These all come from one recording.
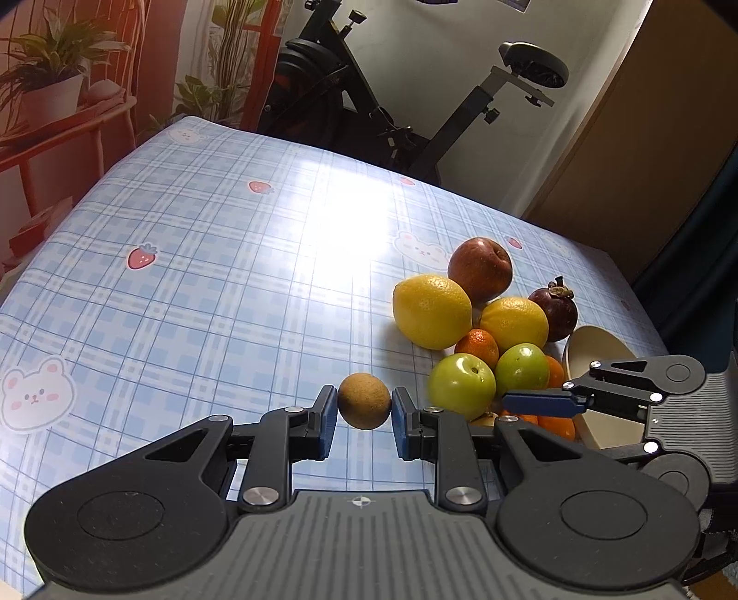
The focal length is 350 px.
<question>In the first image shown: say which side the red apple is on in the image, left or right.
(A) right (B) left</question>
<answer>A</answer>
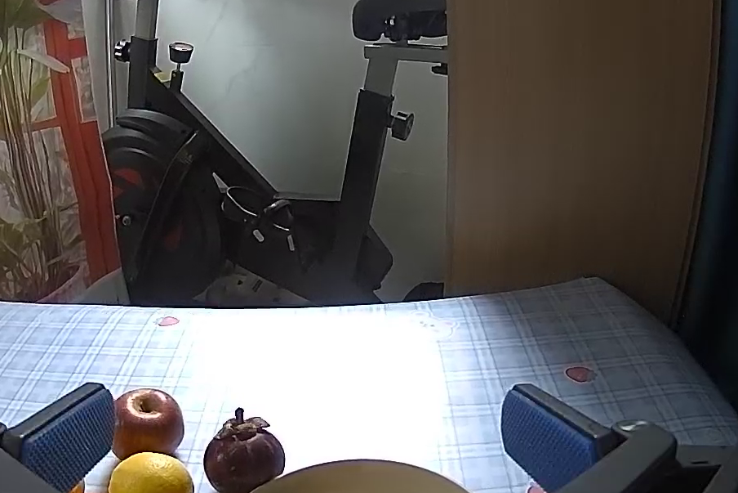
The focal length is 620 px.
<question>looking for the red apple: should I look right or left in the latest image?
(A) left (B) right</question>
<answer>A</answer>
